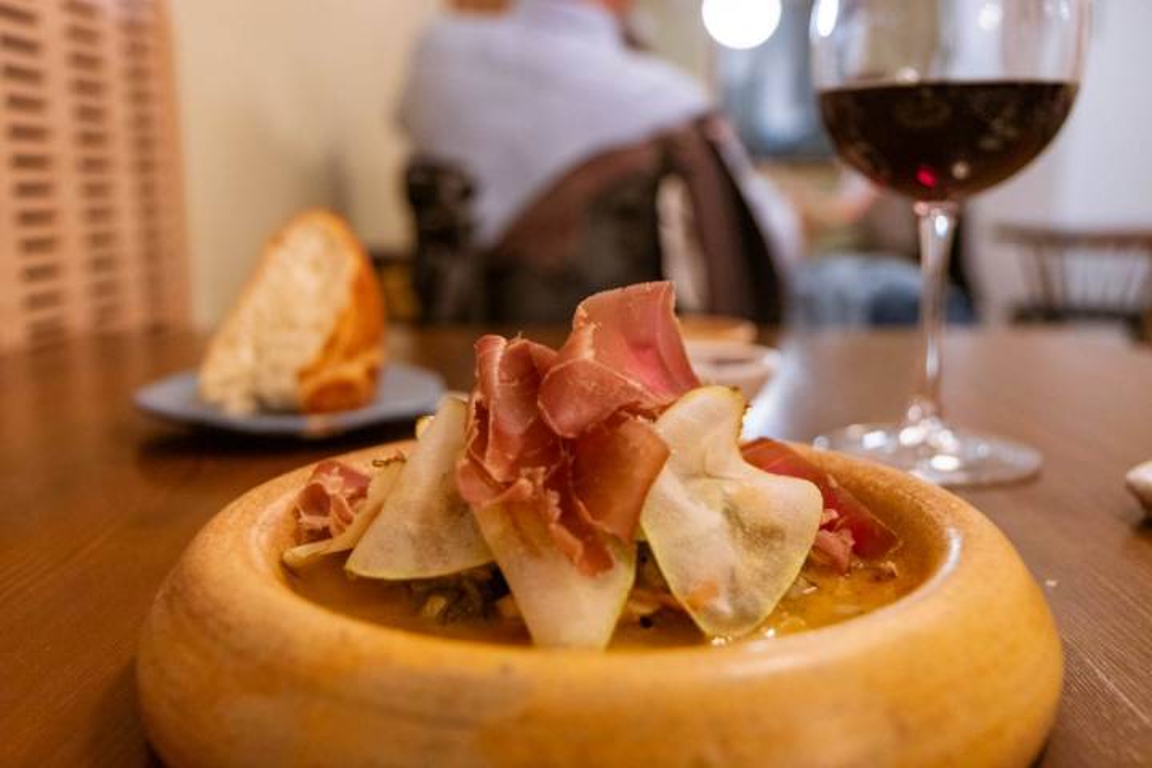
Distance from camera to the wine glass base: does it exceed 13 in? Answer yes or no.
yes

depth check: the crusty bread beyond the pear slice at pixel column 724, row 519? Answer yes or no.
yes

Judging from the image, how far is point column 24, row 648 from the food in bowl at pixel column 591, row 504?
6.3 in

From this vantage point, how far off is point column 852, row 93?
25.9 in

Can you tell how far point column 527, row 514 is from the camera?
16.2 in

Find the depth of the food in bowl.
16.3 in

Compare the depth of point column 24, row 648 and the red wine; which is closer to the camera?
point column 24, row 648

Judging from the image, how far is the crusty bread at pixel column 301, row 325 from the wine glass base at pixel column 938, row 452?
10.4 in

